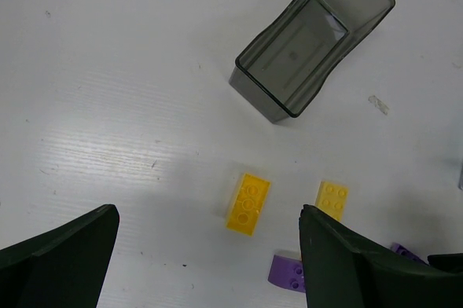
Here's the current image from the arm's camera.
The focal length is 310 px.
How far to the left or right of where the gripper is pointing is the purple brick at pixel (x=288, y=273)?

0.091 metres right

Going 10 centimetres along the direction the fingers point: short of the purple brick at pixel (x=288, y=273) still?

nope

